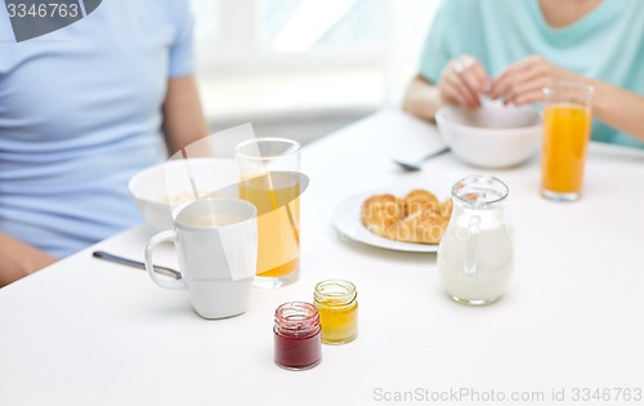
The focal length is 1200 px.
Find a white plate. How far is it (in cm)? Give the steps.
Position in the image: (362, 233)
Edges: (335, 208), (434, 251)
Span in pixels = sqrt((434 - 335)^2 + (251 - 208)^2) = 108 px
Real span ≈ 11.7 cm
Distance = focal length * real span / span in pixels = 1200 * 11.7 / 108 = 130.0 cm
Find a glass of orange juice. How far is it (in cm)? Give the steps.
Position in the image: (273, 205)
Edges: (267, 138), (281, 285)
Span in pixels = sqrt((281 - 267)^2 + (285 - 138)^2) = 148 px
Real span ≈ 14.5 cm
Distance = focal length * real span / span in pixels = 1200 * 14.5 / 148 = 117.6 cm
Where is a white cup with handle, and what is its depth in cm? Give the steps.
Position in the image: (213, 254)
Edges: (211, 317), (213, 197)
Span in pixels = sqrt((213 - 211)^2 + (317 - 197)^2) = 120 px
Real span ≈ 11.0 cm
Distance = focal length * real span / span in pixels = 1200 * 11.0 / 120 = 110.0 cm
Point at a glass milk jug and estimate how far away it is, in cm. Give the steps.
Position in the image: (477, 242)
Edges: (473, 304), (481, 175)
Span in pixels = sqrt((481 - 473)^2 + (304 - 175)^2) = 129 px
Real span ≈ 12.0 cm
Distance = focal length * real span / span in pixels = 1200 * 12.0 / 129 = 111.6 cm
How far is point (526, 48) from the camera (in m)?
1.747
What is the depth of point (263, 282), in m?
1.176
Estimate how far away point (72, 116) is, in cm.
148.1
